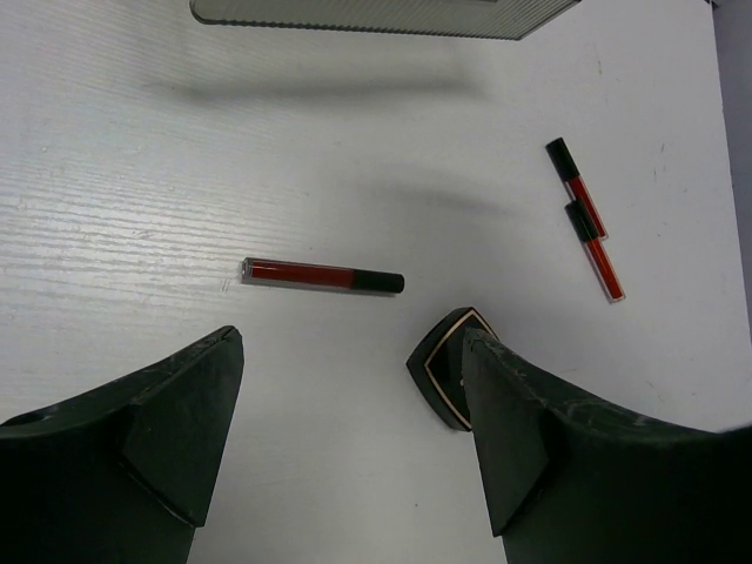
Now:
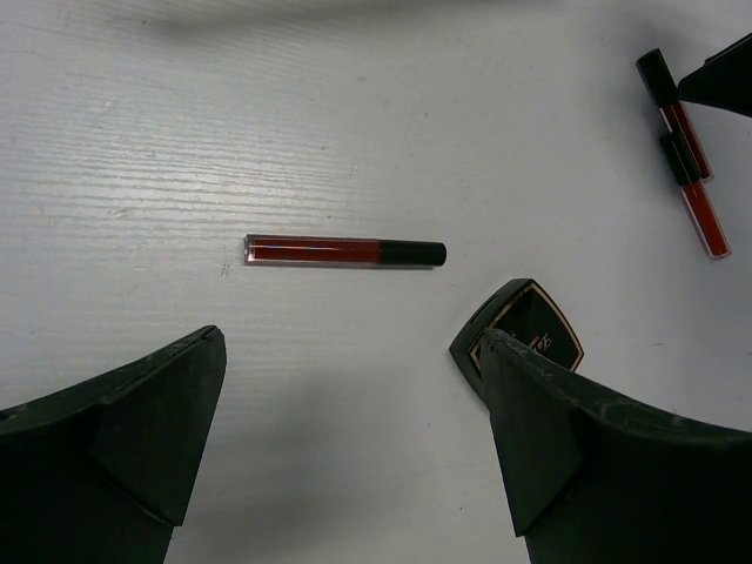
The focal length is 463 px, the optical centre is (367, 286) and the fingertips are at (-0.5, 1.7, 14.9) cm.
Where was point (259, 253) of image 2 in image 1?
[255, 273]
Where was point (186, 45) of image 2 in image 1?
[204, 107]
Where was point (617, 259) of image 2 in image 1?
[538, 297]
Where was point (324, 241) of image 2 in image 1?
[308, 267]
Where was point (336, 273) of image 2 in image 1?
[316, 295]
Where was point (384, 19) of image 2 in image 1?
[357, 100]
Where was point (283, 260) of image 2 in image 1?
[274, 280]
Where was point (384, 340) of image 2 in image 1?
[353, 353]
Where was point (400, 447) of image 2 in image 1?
[365, 446]
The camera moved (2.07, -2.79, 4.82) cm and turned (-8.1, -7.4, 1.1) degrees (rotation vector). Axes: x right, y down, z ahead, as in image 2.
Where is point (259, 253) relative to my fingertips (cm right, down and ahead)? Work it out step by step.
In image 1: (255, 273)
Lens distortion: small
With the camera's turn undone = (255, 273) rotated by (8.1, 7.4, -1.1) degrees = (315, 209)
Shift in x = 315 - 259 = 56 px
Pixels from centre = 315 - 367 = -52 px
Depth = (focal length · move right - pixels from centre · move ahead) / shift = (463 · 2.07 - (-52) · 4.82) / 56 = (958.41 - (-250.64)) / 56 = 1209.05 / 56 = 21.6 cm
Right of the camera = (x - centre x) · depth / focal length = (259 - 367) · 21.6 / 463 = -5.0 cm
Down from the camera = (y - centre y) · depth / focal length = (253 - 286) · 21.6 / 463 = -1.5 cm
Offset = (right, down, depth) - fingertips = (-5.0, -1.5, 21.6) - (-0.5, 1.7, 14.9) = (-4.5, -3.2, 6.7) cm
Is that point where the fingertips would close? no
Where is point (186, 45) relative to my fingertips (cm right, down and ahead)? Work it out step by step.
In image 1: (204, 107)
Lens distortion: small
With the camera's turn undone = (204, 107) rotated by (8.1, 7.4, -1.1) degrees = (256, 38)
Shift in x = 256 - 186 = 70 px
Pixels from centre = 256 - 367 = -111 px
Depth = (focal length · move right - pixels from centre · move ahead) / shift = (463 · 2.07 - (-111) · 4.82) / 70 = (958.41 - (-535.02)) / 70 = 1493.43 / 70 = 21.3 cm
Right of the camera = (x - centre x) · depth / focal length = (186 - 367) · 21.3 / 463 = -8.3 cm
Down from the camera = (y - centre y) · depth / focal length = (45 - 286) · 21.3 / 463 = -11.1 cm
Offset = (right, down, depth) - fingertips = (-8.3, -11.1, 21.3) - (-0.5, 1.7, 14.9) = (-7.8, -12.8, 6.4) cm
Is that point where the fingertips would close? no
